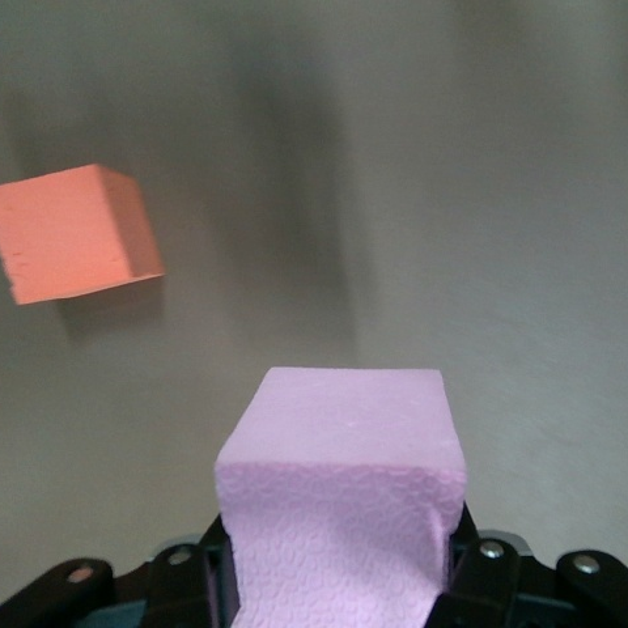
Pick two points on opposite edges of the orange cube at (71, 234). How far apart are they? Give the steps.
Real size ≈ 6.5 cm
Edges: (56, 173), (86, 295)
Size in the image = sqrt((86 - 56)^2 + (295 - 173)^2) = 126 px
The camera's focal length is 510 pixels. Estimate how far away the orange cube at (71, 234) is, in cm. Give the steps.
Depth = focal length * real size / size in the image = 510 * 6.5 / 126 = 26.3 cm
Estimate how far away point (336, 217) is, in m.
0.317
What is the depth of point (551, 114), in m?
0.304
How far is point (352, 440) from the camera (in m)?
0.129
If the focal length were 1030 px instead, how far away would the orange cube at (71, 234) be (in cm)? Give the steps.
Depth = focal length * real size / size in the image = 1030 * 6.5 / 126 = 53.1 cm
